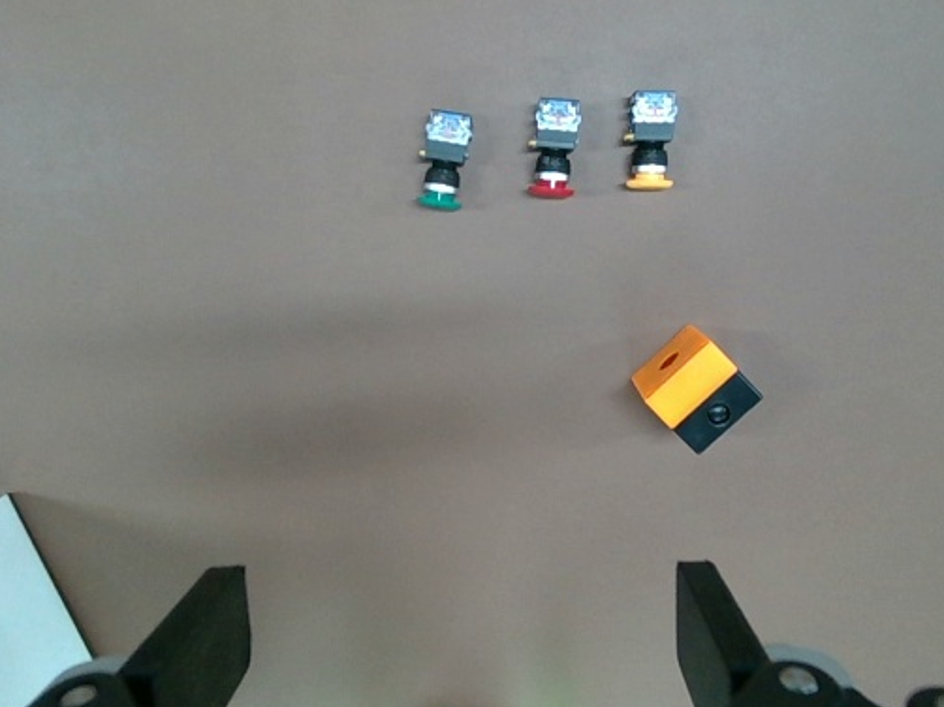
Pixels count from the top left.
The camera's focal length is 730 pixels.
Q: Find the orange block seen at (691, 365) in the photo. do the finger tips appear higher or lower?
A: lower
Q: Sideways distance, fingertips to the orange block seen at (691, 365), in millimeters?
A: right: 158 millimetres
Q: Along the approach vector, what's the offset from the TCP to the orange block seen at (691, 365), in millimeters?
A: 411 millimetres
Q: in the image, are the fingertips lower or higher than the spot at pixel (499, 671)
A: higher
